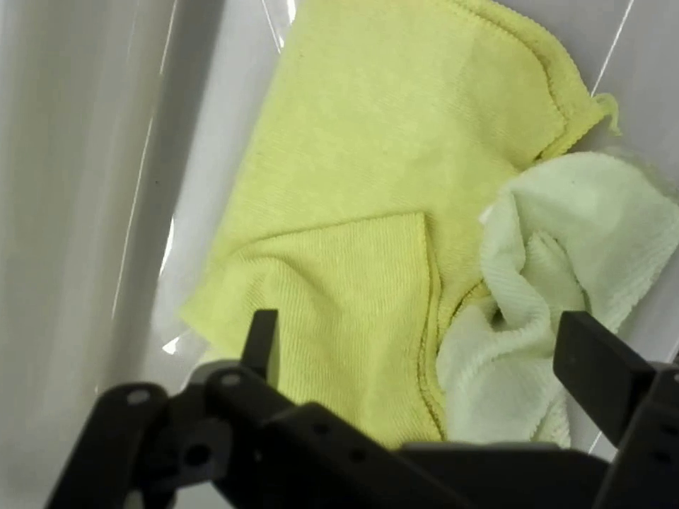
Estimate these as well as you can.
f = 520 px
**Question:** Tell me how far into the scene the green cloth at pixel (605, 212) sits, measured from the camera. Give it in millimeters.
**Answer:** Roughly 206 millimeters.

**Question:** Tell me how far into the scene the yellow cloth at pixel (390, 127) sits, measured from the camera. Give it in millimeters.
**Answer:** Roughly 252 millimeters.

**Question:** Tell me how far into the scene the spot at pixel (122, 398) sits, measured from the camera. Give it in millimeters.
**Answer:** Roughly 103 millimeters.

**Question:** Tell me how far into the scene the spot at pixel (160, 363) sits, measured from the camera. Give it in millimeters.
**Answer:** Roughly 315 millimeters.

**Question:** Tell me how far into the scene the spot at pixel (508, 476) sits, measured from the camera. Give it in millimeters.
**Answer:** Roughly 89 millimeters.

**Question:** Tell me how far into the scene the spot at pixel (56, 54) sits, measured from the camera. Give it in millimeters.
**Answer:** Roughly 206 millimeters.

